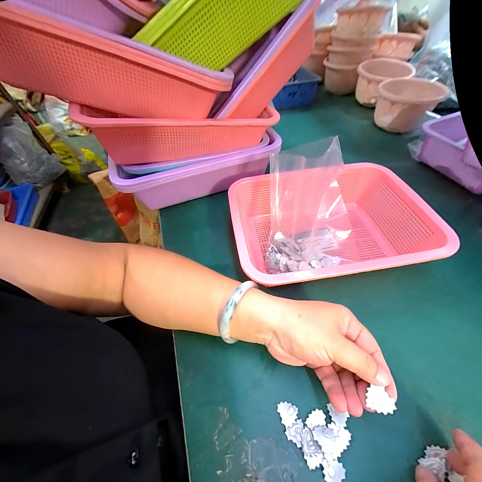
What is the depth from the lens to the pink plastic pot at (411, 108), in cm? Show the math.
Edges: (377, 95), (447, 95)
Physical size across the view: about 18.8 cm
Size in pixels = 447 - 377 = 70 px
Focal length: about 210 px
Distance = focal length * physical size / size in pixels = 210 * 18.8 / 70 = 56.4 cm
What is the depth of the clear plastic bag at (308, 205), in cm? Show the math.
Edges: (308, 143), (308, 270)
Physical size across the view: about 19.2 cm
Size in pixels = 270 - 143 = 127 px
Distance = focal length * physical size / size in pixels = 210 * 19.2 / 127 = 31.7 cm
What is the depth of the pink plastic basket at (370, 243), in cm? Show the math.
Edges: (241, 266), (456, 232)
Physical size across the view: about 33.7 cm
Size in pixels = sqrt((456 - 241)^2 + (266 - 232)^2) = 218 px
Distance = focal length * physical size / size in pixels = 210 * 33.7 / 218 = 32.5 cm
